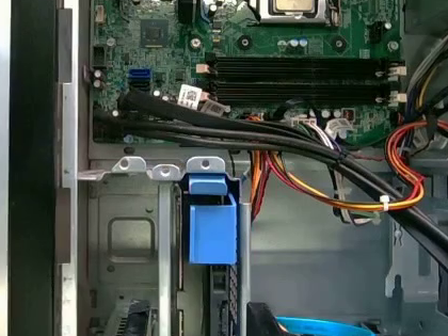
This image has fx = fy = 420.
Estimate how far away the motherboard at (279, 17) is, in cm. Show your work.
True span ≈ 24.3 cm
Opposite edges: (94, 17), (399, 17)
Span in pixels = 399 − 94 = 305 px
Distance from the camera = focal length × true span ÷ span in pixels = 420 × 24.3 ÷ 305 = 33.5 cm
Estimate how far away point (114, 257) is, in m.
0.338
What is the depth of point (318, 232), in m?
0.347
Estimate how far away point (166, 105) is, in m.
0.263
